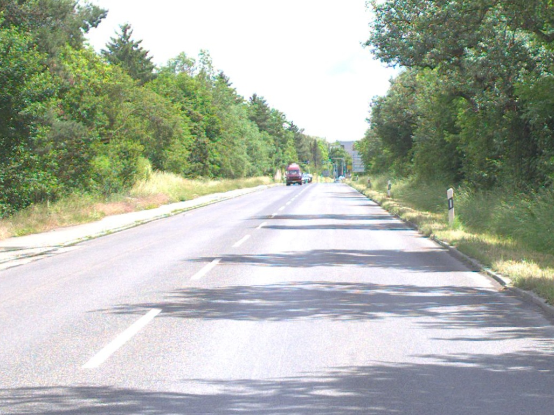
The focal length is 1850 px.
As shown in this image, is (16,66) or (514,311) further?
(16,66)

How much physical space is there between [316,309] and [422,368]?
6.46 meters

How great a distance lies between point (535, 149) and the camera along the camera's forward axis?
52104mm

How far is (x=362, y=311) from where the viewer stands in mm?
20048

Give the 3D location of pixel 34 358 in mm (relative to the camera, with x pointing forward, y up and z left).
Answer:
(15495, -1256, 2021)

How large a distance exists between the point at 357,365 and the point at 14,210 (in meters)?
40.5

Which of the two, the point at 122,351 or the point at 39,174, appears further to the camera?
the point at 39,174

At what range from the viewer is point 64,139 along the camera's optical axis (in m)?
58.4

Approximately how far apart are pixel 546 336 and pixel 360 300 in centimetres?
485

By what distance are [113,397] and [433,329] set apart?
6087mm

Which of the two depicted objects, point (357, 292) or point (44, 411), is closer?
point (44, 411)

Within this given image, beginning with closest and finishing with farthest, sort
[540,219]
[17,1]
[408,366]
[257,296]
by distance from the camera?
[408,366] → [257,296] → [540,219] → [17,1]

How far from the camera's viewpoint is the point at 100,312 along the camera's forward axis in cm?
2028

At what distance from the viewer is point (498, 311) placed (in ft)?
66.1

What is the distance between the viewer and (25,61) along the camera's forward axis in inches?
2041

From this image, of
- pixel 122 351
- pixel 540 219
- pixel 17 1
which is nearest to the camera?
pixel 122 351

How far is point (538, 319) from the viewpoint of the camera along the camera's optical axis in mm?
19244

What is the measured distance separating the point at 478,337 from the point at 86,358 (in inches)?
157

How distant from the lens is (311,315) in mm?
19890

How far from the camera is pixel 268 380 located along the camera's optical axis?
13563 millimetres

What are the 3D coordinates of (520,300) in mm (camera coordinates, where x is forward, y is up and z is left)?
(21976, -1107, -2910)

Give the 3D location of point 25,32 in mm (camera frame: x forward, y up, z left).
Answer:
(52728, 4963, 7143)

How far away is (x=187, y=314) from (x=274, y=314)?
3.07 ft
